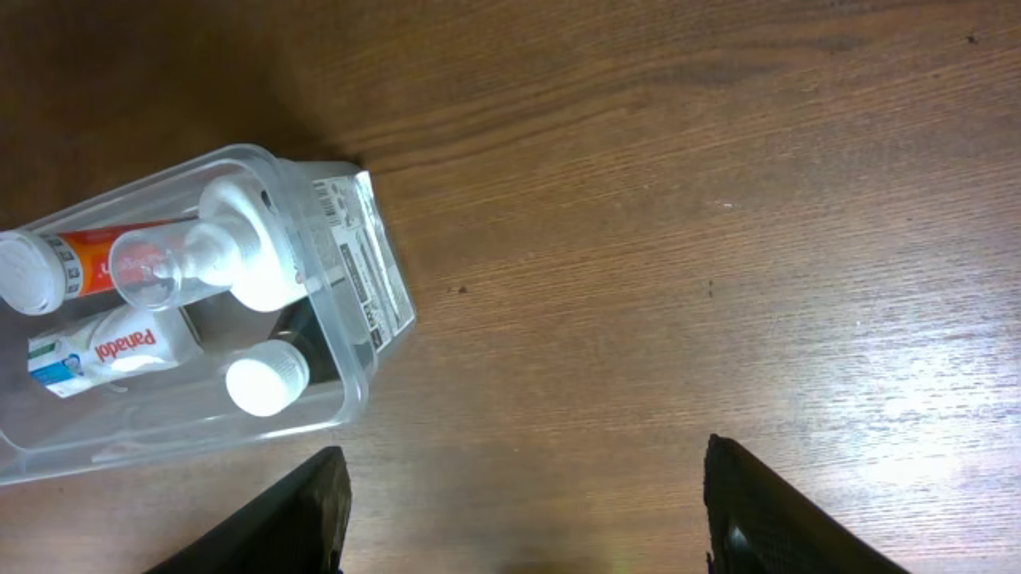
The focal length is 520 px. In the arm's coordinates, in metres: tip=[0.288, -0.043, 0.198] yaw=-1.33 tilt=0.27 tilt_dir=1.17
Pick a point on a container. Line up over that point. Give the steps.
Container: at (86, 439)
Where the gripper would land: (588, 251)
Offset right in the image ≈ -0.292 m
Offset up in the image ≈ -0.117 m
Image right, in the arm's axes = (cos(yaw), sin(yaw)) = (cos(-1.33), sin(-1.33)) = (0.238, -0.971)
Image up, in the arm's axes = (-sin(yaw), cos(yaw)) = (0.971, 0.238)
Move = offset right × image right + offset up × image up = -0.292 × (0.238, -0.971) + (-0.117) × (0.971, 0.238) = (-0.183, 0.256) m
Target = tip + move = (0.288, -0.043) + (-0.183, 0.256) = (0.105, 0.213) m
Distance to move = √((-0.183)² + 0.256²) = 0.315 m
Lined up before the move (within 0.02 m)? 0.315 ≥ 0.02, so no
